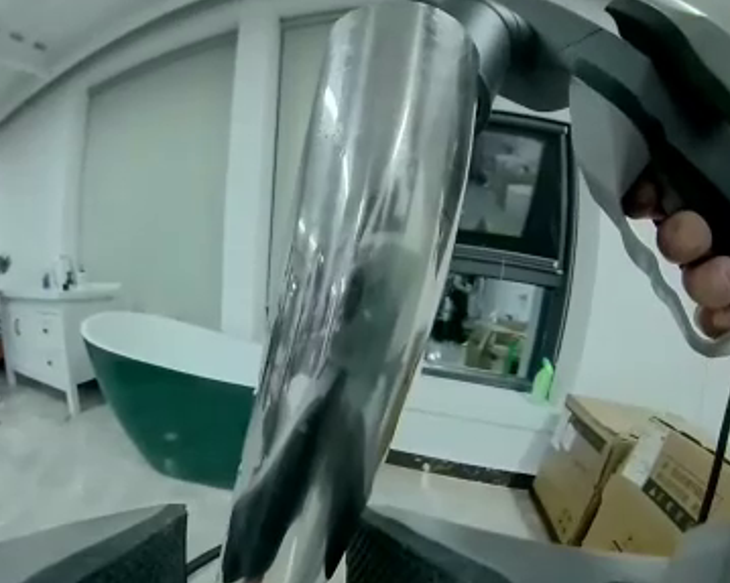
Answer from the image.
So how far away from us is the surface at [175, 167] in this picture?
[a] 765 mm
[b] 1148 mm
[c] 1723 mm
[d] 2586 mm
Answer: [c] 1723 mm
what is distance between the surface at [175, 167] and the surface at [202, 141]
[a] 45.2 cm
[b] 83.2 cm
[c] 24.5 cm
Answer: [c] 24.5 cm
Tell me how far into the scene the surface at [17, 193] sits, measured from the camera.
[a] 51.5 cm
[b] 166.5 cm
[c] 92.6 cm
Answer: [b] 166.5 cm
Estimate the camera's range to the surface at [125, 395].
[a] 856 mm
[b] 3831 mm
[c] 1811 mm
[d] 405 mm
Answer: [a] 856 mm
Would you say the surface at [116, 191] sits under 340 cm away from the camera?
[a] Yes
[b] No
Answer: [a] Yes
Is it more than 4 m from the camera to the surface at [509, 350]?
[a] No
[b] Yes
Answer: [a] No
